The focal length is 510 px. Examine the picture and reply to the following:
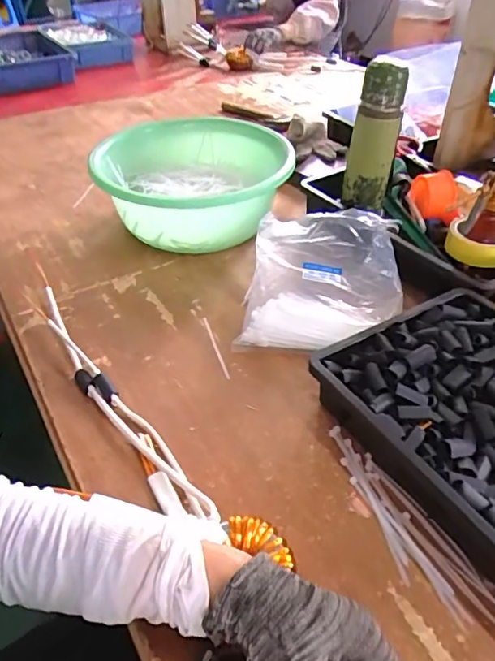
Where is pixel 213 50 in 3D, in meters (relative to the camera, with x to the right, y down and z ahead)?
(-0.102, -0.850, 1.544)

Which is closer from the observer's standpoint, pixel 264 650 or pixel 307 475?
pixel 264 650

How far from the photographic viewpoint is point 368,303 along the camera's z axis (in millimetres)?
651

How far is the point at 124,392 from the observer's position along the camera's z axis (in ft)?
1.91

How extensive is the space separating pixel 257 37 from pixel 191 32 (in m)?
0.23

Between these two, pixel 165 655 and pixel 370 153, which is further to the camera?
pixel 370 153

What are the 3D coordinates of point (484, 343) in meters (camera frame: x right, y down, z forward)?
(0.258, 0.014, 0.552)

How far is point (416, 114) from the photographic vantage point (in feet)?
3.61

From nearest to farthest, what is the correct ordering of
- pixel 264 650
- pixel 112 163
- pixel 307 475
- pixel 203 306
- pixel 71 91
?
1. pixel 264 650
2. pixel 307 475
3. pixel 203 306
4. pixel 112 163
5. pixel 71 91

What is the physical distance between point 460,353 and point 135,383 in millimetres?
364

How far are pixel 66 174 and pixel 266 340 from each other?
2.023ft

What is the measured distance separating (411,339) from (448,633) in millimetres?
274

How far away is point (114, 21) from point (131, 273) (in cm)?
150.4

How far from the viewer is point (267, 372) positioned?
1.990 feet

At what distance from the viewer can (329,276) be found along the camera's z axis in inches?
26.39

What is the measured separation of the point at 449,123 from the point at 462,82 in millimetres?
153

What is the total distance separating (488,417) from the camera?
0.49 m

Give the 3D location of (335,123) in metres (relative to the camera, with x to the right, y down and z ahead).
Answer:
(0.184, -0.433, 1.064)

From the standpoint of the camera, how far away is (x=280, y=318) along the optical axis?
2.080 ft

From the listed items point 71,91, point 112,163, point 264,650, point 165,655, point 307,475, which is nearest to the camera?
point 264,650

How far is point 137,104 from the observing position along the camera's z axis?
4.190ft

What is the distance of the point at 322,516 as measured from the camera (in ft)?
1.52

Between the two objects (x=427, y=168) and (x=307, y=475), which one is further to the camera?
(x=427, y=168)
